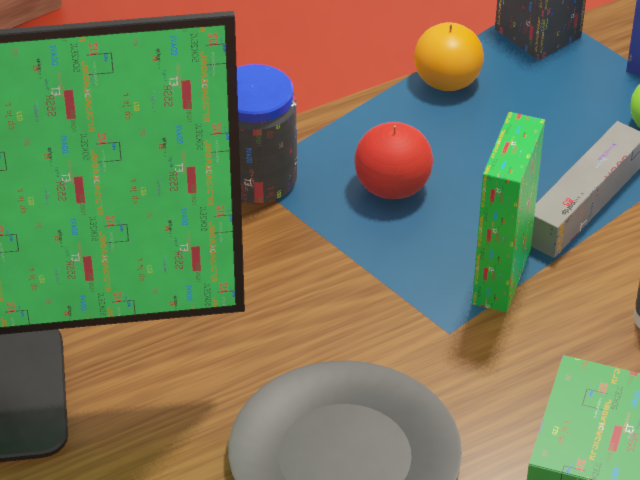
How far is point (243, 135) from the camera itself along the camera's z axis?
2.032 metres

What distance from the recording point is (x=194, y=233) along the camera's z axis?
178.8cm

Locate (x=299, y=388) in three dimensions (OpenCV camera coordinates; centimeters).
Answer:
(-2.0, 14.4, 190.5)

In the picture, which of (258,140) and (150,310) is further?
(258,140)

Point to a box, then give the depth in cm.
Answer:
(585, 188), 205.9 cm

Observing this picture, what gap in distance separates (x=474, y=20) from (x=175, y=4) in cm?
58.3

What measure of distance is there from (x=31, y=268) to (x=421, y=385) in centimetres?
39.5

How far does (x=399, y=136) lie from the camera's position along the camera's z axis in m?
2.068

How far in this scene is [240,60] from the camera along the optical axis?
3721mm

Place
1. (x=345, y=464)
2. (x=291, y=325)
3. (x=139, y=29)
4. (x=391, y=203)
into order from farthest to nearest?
(x=391, y=203), (x=291, y=325), (x=345, y=464), (x=139, y=29)

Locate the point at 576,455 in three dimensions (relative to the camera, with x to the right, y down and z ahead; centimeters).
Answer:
(23.8, 20.0, 182.4)

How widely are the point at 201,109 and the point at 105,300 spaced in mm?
245

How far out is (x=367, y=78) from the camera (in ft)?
12.088

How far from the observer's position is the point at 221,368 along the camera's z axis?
1.939m

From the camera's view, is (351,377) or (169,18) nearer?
(169,18)

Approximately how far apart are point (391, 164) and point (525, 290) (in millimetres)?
193

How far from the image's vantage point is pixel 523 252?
6.584 ft

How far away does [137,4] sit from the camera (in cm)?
384.1
